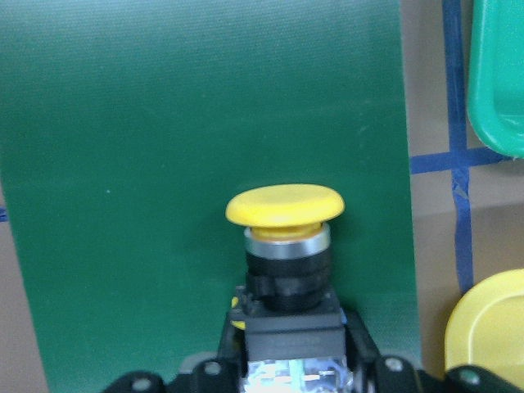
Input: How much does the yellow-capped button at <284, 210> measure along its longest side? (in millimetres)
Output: Best guess, 39 millimetres.
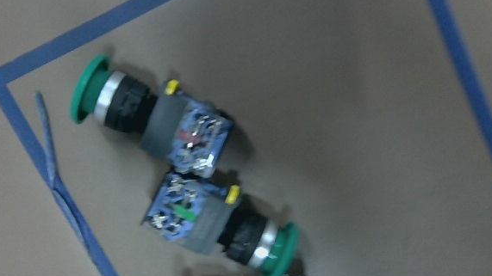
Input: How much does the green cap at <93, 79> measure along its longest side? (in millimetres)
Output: Best guess, 36 millimetres.
